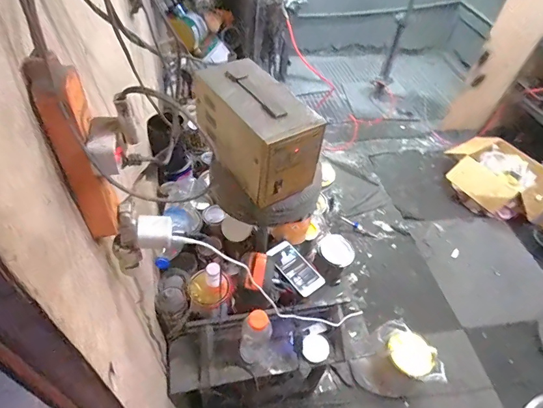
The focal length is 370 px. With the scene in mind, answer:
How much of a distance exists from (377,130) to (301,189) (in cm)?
167.2

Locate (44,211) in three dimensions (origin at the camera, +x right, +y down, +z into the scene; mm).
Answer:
(-190, 6, 310)

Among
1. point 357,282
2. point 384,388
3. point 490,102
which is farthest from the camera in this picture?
point 490,102

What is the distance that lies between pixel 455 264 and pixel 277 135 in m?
1.376

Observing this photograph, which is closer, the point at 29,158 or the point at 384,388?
the point at 29,158

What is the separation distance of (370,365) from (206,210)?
0.789 meters

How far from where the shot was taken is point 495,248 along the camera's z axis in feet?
5.318

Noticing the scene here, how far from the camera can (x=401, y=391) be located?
1.274 meters

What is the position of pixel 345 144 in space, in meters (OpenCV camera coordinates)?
(0.426, -0.344, 2.140)

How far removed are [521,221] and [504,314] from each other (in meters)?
0.561

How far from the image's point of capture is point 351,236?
1710mm

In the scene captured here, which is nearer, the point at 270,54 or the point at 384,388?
the point at 384,388

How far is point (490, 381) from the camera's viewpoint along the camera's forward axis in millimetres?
1322

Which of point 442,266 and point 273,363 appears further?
point 442,266

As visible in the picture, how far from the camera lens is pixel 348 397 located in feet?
4.165

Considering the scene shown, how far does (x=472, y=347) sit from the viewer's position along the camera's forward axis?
4.607 feet

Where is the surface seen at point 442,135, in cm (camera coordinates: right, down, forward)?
(99.9, -40.1, 216.8)

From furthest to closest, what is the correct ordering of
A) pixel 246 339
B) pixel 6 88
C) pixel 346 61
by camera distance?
pixel 346 61 → pixel 246 339 → pixel 6 88

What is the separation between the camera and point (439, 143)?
6.993 feet

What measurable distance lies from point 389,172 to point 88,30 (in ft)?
5.795

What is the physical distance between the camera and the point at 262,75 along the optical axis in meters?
0.683

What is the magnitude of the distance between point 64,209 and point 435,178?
6.314 feet

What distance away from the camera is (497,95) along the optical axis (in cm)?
200.7
